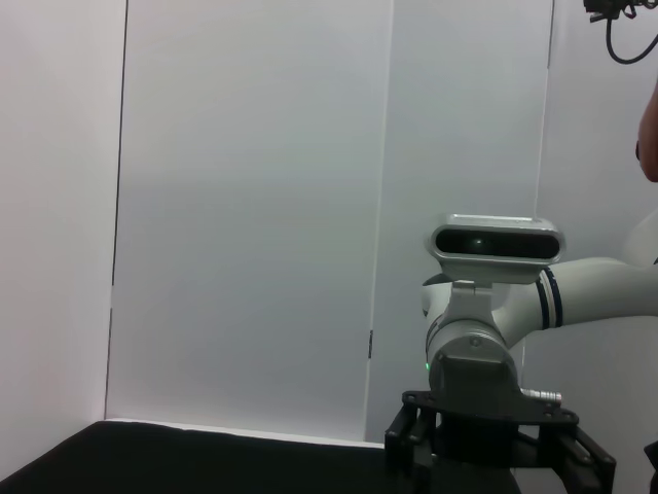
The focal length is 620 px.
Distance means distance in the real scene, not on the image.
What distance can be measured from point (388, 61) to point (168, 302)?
1.524ft

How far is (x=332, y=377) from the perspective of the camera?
90.7cm

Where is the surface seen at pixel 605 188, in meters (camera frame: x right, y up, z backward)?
(0.436, 0.094, -0.974)

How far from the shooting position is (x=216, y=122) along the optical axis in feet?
2.896

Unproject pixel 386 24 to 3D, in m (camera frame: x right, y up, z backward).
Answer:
(0.090, 0.319, -0.890)

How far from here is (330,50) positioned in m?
0.886

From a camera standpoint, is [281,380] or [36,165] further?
[281,380]

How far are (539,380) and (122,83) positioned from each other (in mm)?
764

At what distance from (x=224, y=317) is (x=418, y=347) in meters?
0.287

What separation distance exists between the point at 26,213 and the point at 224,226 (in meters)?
0.270

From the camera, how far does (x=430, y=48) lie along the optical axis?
0.936 metres

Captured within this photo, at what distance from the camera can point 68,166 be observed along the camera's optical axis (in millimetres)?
763

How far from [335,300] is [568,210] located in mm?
392

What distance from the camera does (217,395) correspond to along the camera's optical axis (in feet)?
2.966

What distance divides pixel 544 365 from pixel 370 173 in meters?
0.413

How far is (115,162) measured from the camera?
87.3 cm

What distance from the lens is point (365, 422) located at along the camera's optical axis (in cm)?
91.3

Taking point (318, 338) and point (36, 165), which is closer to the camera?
point (36, 165)

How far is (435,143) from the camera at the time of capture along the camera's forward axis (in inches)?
36.97

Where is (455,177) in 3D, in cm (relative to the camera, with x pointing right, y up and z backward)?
(20.2, 10.9, -94.7)

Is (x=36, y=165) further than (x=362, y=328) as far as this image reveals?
No
